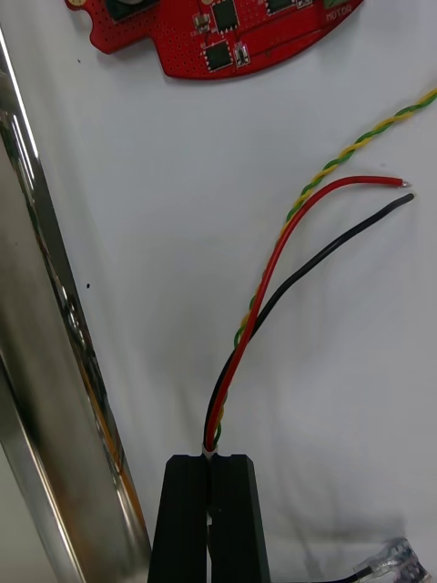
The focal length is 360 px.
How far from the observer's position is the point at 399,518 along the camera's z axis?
13.0 cm

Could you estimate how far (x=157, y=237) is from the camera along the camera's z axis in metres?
0.112

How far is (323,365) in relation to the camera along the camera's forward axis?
0.117 metres

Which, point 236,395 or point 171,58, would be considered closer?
point 171,58

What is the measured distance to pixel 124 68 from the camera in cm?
10.0

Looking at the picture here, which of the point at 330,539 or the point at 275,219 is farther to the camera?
the point at 330,539

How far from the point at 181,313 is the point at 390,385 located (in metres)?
0.072

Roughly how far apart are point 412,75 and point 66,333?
4.89 inches

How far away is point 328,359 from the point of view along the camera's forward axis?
11.6cm

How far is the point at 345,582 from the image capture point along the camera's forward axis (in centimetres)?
14.0

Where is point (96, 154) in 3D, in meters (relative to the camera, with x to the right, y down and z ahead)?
(-0.034, -0.041, 0.108)

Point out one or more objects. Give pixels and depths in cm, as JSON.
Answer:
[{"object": "round red circuit board", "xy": [218, 32], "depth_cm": 9.1}, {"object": "metal tray", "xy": [49, 382], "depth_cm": 11.2}]

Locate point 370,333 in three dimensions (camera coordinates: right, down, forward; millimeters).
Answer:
(50, 13, 112)

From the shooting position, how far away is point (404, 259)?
0.104 m

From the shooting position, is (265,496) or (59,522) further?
(265,496)

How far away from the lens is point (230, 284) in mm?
113

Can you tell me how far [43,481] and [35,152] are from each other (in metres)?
0.101

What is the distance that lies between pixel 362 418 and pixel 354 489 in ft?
0.099
